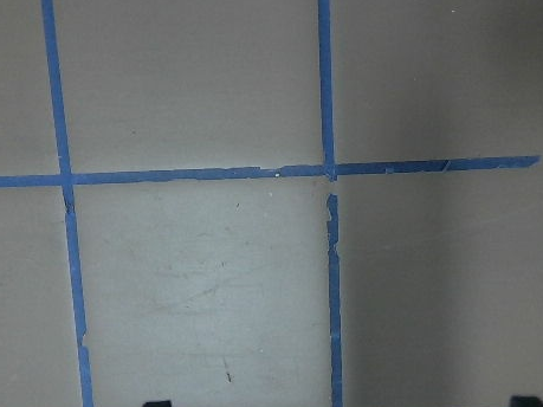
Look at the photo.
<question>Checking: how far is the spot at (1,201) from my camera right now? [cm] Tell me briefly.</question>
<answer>Maybe 51.3 cm.</answer>
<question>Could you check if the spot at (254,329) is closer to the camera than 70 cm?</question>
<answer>Yes.</answer>
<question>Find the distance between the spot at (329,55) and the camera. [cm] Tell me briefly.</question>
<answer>About 47.4 cm from the camera.</answer>
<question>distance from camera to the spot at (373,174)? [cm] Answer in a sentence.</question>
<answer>I'd say 48.6 cm.</answer>
